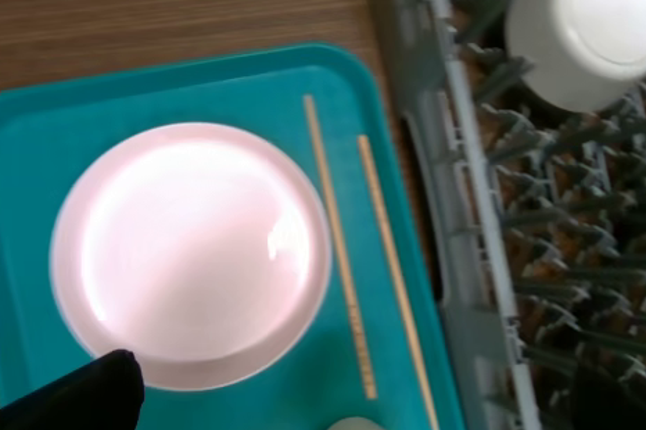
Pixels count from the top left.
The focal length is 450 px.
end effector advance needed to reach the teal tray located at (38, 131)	10 in
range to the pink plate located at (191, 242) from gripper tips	10 in
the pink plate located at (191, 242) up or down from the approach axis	down
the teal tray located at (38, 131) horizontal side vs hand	left
